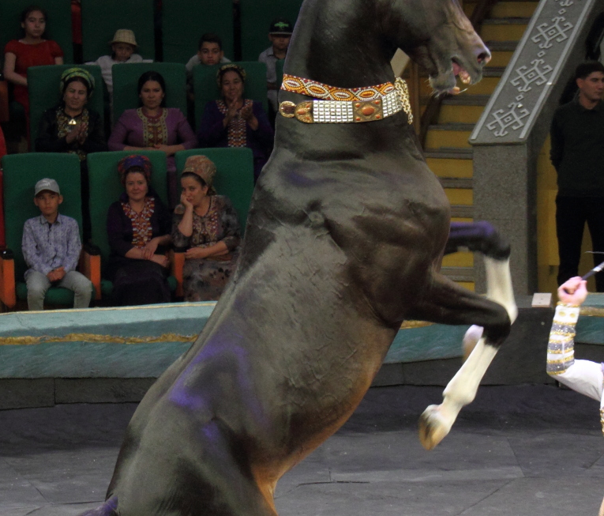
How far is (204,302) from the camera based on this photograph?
34.2ft

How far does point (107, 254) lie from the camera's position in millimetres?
11492

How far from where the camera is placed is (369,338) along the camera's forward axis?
481 centimetres

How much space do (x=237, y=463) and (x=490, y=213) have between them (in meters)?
6.66

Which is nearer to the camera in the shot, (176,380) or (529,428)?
(176,380)

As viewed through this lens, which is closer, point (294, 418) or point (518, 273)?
point (294, 418)

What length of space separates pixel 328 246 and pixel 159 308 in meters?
5.19

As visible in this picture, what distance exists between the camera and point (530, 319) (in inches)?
386

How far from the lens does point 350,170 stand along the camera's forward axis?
4756mm

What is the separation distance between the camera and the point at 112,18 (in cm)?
1292

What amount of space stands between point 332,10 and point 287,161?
444 mm

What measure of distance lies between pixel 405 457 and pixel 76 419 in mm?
1848

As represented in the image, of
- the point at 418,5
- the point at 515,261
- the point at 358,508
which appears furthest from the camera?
the point at 515,261

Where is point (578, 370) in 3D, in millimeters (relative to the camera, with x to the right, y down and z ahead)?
(922, 374, 5880)

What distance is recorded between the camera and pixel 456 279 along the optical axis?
1155 centimetres

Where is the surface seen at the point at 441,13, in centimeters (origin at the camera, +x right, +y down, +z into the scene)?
(36, -63, 457)

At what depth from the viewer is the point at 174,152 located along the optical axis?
1175cm

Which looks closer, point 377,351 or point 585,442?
point 377,351

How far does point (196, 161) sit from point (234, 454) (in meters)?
6.81

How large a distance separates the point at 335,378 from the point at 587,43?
7662 mm

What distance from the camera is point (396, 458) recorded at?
9.11 meters

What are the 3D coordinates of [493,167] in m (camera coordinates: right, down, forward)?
(1.20, -0.57, 11.12)

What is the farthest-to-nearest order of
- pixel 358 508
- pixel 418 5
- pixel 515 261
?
1. pixel 515 261
2. pixel 358 508
3. pixel 418 5
